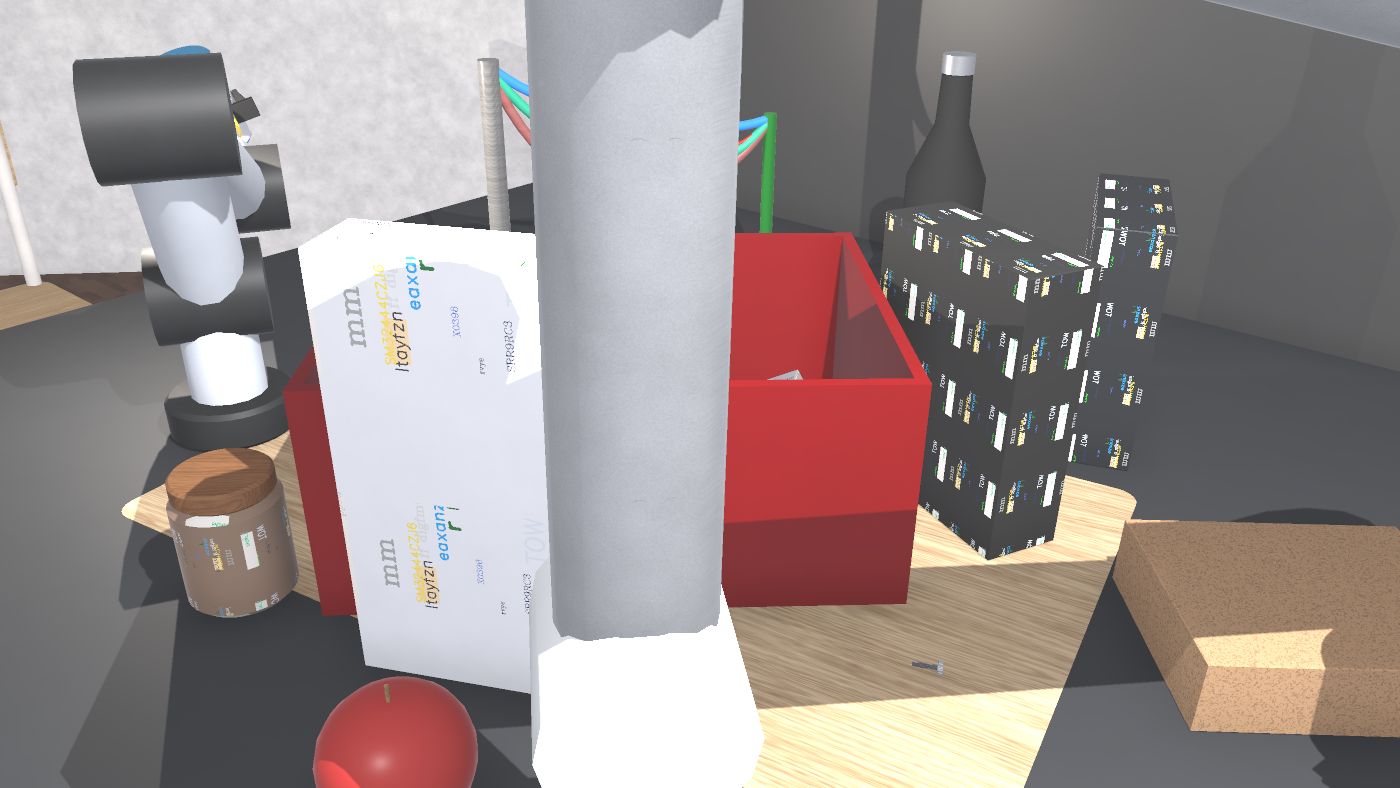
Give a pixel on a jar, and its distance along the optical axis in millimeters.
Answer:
[231,532], 705 millimeters

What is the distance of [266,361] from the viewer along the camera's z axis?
1.10 meters

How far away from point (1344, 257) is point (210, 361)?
108.7cm

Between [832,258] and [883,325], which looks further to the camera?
[832,258]

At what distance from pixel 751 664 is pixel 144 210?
0.54 meters

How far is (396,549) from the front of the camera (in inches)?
25.49

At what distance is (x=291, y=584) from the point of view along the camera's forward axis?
756 mm

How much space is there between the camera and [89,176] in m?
3.51

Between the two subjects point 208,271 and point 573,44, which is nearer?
point 573,44

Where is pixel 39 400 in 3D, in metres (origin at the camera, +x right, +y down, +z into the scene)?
(-0.618, 0.006, 1.022)

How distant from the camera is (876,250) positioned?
142.7 cm

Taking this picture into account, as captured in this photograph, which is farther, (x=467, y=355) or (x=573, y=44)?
(x=467, y=355)

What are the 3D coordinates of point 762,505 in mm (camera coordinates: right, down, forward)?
(41, 73, 718)

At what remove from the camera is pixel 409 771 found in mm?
539

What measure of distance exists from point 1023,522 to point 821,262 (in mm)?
288

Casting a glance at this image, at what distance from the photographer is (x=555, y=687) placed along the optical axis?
38.3 cm

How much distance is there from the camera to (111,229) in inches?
141.26

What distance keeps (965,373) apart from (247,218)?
0.70 metres
